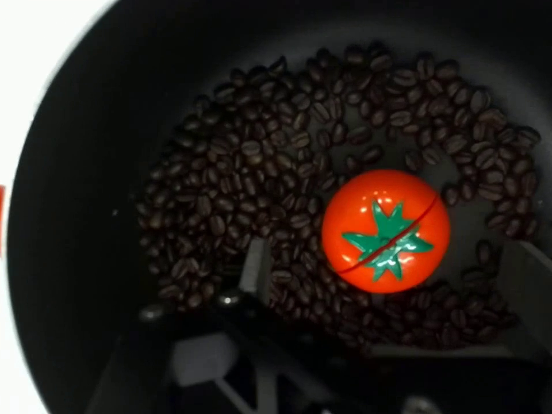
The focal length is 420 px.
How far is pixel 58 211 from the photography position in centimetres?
17.9

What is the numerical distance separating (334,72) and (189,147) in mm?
87

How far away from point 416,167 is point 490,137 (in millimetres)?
38

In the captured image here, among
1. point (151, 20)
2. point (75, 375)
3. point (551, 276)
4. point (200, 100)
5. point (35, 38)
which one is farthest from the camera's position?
point (35, 38)

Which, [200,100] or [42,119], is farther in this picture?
[200,100]

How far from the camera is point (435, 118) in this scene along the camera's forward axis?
0.208 m

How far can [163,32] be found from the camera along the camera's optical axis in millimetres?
158

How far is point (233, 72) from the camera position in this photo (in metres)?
0.219

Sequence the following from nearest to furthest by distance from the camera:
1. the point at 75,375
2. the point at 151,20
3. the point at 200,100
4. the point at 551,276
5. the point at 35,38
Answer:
the point at 551,276, the point at 151,20, the point at 75,375, the point at 200,100, the point at 35,38

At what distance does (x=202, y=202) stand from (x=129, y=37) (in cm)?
10.6

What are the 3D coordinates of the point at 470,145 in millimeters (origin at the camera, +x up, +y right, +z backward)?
(31, 98, -207)

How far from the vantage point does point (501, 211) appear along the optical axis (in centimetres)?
21.1

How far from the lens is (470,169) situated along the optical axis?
8.19 inches

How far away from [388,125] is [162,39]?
11.5cm

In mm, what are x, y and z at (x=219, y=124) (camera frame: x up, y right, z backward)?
(44, -30, -229)

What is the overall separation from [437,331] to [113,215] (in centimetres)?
18.5

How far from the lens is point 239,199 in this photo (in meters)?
0.238

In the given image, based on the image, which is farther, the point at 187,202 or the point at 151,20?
the point at 187,202

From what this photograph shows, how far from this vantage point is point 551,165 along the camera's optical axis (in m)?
0.200

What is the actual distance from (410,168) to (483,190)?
0.127 feet

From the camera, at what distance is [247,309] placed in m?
0.111

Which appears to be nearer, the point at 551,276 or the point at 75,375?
the point at 551,276

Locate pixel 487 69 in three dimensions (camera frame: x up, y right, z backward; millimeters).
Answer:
(66, 102, -196)
